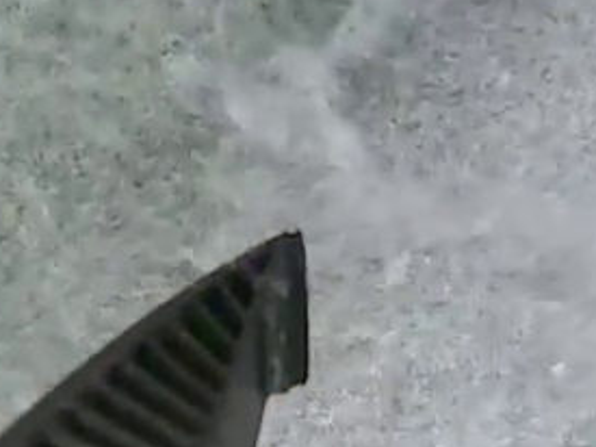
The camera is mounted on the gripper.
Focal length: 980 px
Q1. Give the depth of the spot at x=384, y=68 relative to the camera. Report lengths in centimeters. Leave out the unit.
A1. 20.8

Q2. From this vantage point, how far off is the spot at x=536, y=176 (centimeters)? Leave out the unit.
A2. 22.2

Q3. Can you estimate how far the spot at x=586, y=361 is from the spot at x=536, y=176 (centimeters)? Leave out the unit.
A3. 4.8

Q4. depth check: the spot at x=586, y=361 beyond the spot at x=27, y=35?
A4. yep

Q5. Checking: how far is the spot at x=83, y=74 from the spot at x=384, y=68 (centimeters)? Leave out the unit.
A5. 6.2

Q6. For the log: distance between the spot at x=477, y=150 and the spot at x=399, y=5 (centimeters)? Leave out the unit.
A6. 3.8

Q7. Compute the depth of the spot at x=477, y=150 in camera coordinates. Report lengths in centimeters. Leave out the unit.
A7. 21.8

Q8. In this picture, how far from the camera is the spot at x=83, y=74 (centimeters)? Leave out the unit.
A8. 19.5

